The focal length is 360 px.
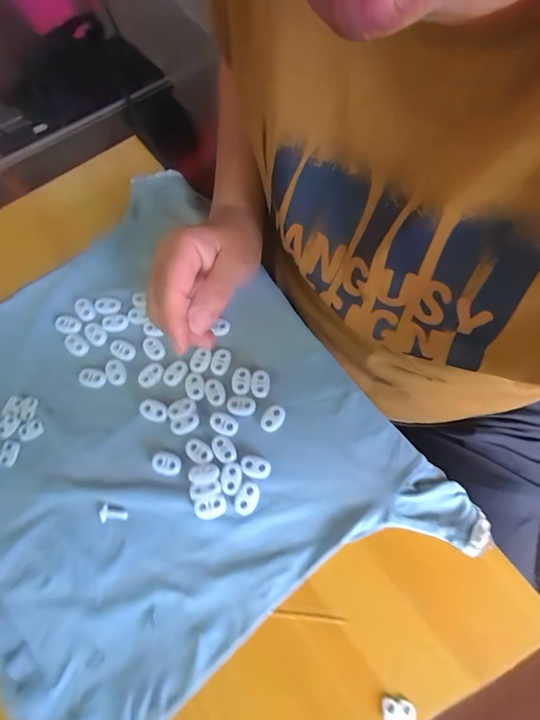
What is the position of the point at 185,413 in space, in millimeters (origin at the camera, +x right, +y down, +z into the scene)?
(-67, 43, 287)

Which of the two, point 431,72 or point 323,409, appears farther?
point 323,409

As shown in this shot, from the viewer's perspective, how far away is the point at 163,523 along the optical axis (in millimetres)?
263

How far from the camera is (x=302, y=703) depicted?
0.763ft

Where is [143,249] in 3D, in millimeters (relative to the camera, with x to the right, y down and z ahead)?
(-123, -107, 351)

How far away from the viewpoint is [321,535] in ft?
0.843

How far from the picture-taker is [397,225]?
20.2 cm

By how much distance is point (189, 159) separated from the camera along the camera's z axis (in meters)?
0.481

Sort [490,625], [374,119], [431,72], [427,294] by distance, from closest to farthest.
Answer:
[431,72] → [374,119] → [427,294] → [490,625]

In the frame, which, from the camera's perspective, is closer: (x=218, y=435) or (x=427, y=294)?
(x=427, y=294)

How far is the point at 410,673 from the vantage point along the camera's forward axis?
23.6 centimetres

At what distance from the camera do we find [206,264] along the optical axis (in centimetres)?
25.2

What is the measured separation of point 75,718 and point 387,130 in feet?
1.294

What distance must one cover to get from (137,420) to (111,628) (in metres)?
0.141

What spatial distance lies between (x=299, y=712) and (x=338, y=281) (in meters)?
0.280

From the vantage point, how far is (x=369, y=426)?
283mm

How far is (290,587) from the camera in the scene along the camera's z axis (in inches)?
9.71

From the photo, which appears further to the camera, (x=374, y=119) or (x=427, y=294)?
(x=427, y=294)

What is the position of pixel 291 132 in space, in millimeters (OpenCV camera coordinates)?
(13, -135, 216)

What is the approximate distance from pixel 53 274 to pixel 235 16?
0.799 ft

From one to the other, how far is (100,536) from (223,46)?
0.365 m

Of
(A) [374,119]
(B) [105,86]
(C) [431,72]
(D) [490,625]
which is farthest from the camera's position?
(B) [105,86]

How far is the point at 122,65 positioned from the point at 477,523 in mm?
663
